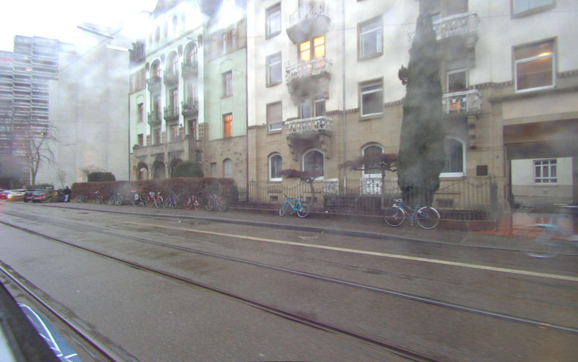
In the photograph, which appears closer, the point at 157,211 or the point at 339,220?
the point at 339,220

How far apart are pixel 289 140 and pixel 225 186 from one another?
225 inches

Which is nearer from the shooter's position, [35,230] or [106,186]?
[35,230]

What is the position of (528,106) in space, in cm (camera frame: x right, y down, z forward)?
(1044, -305, 1286)

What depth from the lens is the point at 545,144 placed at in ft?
48.3

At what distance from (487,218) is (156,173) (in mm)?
29909

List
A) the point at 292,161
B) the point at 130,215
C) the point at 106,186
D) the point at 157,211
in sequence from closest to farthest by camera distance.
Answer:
the point at 130,215, the point at 157,211, the point at 292,161, the point at 106,186

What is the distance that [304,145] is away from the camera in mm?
19854

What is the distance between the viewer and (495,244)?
7.76 m

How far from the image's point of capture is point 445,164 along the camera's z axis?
10444 millimetres

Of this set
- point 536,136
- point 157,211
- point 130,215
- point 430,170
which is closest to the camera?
point 430,170

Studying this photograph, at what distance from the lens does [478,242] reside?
7.93 metres

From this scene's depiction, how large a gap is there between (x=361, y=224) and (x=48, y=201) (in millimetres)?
35166

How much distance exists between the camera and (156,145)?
3206cm

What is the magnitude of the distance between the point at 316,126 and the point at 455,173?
25.7 ft

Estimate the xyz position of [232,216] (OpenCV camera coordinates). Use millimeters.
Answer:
(-2565, 1731, 14737)

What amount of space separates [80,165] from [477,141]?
55.2 meters

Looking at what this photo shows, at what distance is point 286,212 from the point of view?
13535 mm

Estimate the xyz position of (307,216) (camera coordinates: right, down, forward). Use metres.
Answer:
(0.97, 1.49, 12.80)

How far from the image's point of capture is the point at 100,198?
25389 mm

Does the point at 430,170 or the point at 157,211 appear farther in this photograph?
the point at 157,211

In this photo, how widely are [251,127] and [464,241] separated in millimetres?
17484

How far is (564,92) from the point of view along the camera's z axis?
39.9ft
